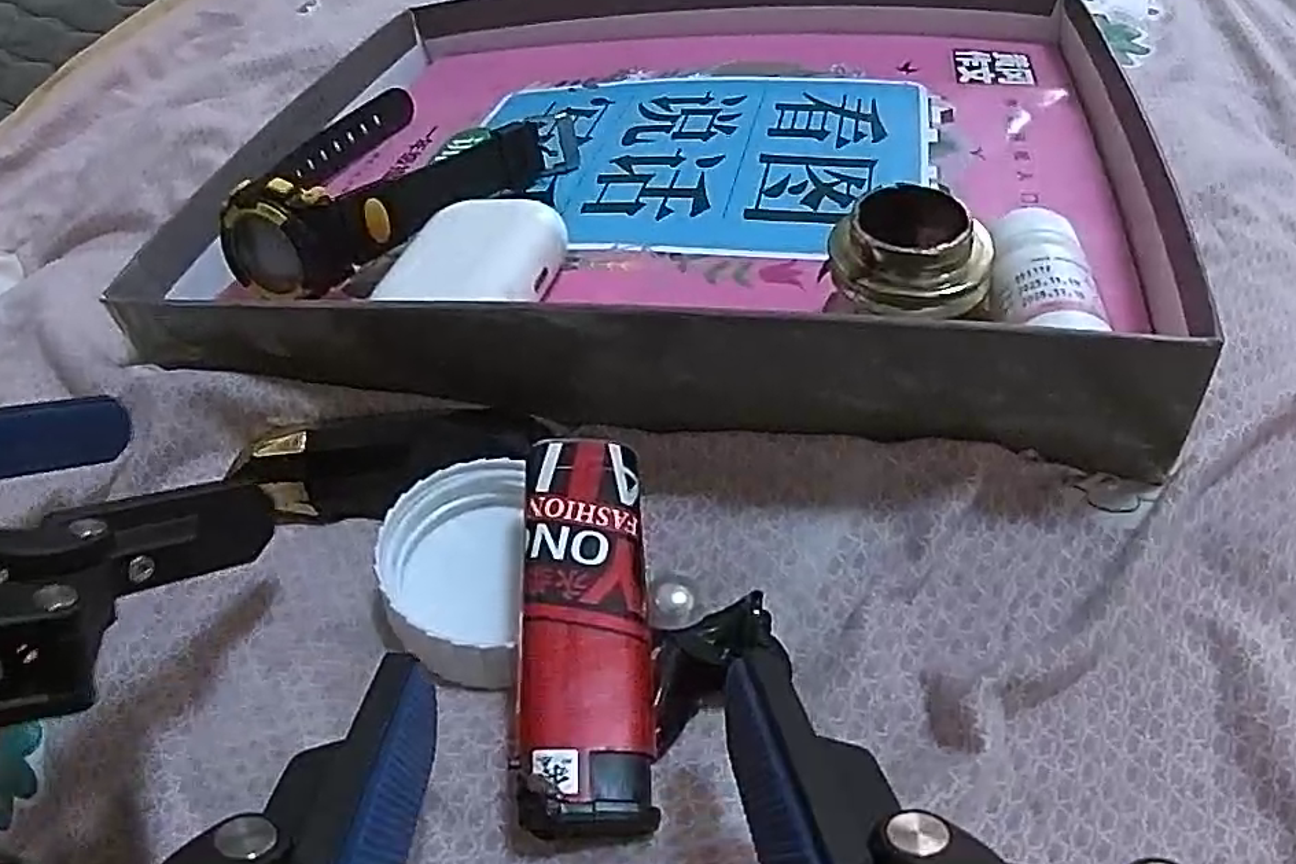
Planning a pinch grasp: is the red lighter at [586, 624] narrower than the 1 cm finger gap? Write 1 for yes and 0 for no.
0
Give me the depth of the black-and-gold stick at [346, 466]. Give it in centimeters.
20.0 cm.
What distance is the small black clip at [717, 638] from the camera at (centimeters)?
15.1 cm.
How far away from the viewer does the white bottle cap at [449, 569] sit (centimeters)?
17.7 cm.
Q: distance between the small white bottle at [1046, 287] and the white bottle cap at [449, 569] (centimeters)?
13.8 cm.
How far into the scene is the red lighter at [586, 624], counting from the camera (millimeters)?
146 mm.
